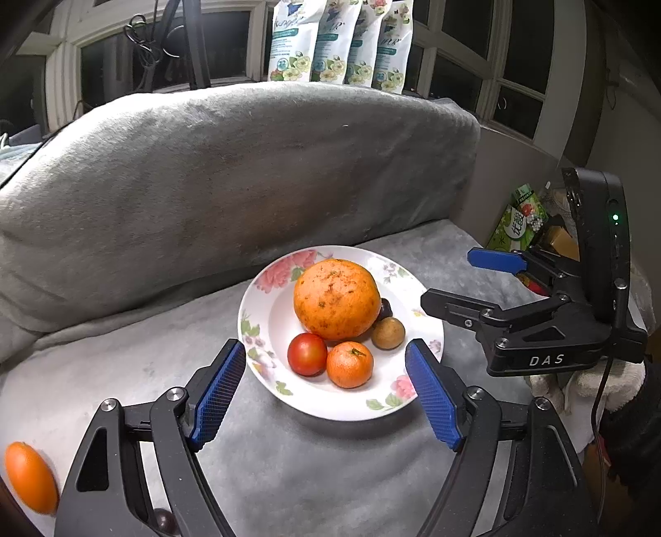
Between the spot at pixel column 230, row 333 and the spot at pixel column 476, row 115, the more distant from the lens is the spot at pixel column 476, row 115.
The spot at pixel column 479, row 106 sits 1286 millimeters from the camera.
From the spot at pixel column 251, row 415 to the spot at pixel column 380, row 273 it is 186 millimeters.
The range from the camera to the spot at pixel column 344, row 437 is 164 millimeters.
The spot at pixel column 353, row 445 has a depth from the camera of 159 millimeters.
